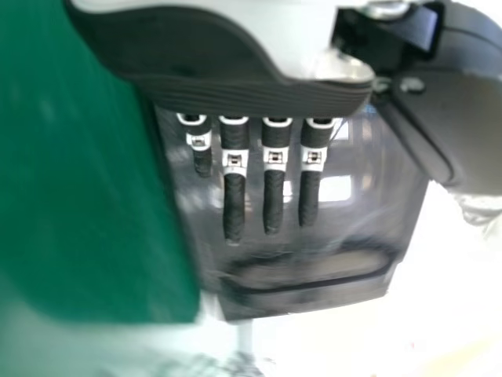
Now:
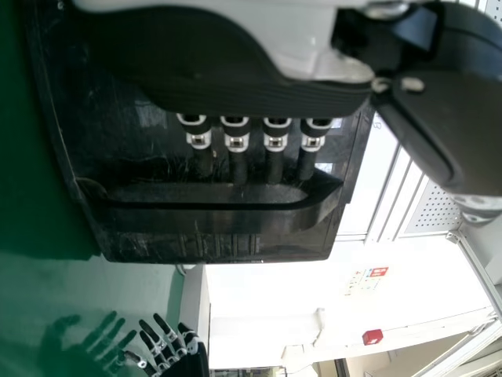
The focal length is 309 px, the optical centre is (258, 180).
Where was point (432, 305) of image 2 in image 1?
out of view
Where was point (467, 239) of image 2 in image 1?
out of view
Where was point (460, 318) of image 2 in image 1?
out of view
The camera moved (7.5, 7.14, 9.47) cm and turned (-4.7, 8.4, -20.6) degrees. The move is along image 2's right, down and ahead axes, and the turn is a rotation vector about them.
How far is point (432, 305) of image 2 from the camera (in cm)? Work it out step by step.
In image 1: out of view, so can't triangulate
Estimated depth ≈ 115.9 cm
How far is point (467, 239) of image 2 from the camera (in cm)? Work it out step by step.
In image 1: out of view, so can't triangulate
Estimated depth ≈ 81.2 cm
